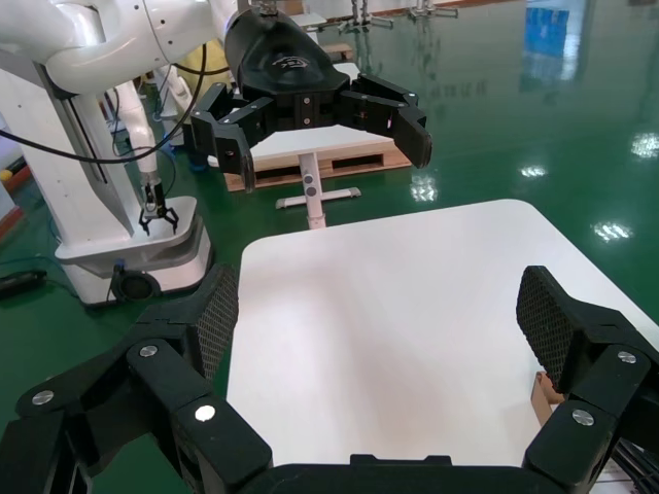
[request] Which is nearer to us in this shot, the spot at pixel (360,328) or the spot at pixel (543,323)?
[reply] The spot at pixel (543,323)
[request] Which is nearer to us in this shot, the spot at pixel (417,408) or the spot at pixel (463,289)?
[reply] The spot at pixel (417,408)
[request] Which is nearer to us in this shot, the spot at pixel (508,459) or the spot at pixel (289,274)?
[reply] The spot at pixel (508,459)
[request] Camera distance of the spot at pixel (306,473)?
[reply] 6.6 centimetres
